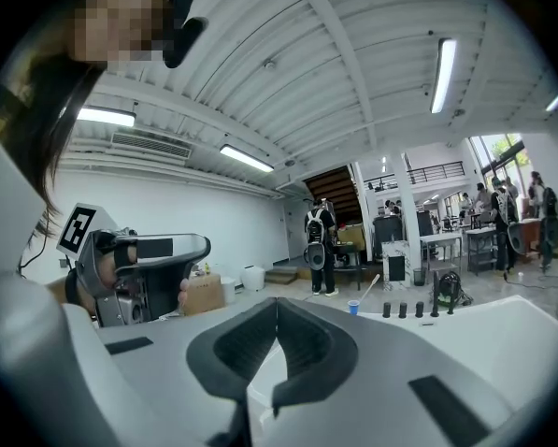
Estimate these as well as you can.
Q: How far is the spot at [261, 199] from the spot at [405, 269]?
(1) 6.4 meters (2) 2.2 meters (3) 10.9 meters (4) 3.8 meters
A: (4)
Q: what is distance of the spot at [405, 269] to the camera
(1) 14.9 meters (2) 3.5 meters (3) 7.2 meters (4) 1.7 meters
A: (4)
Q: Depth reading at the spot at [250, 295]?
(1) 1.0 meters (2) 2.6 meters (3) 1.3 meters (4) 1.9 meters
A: (2)
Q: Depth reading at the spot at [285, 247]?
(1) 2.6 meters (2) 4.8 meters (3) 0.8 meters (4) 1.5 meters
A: (2)
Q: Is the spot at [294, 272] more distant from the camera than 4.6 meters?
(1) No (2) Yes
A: (1)
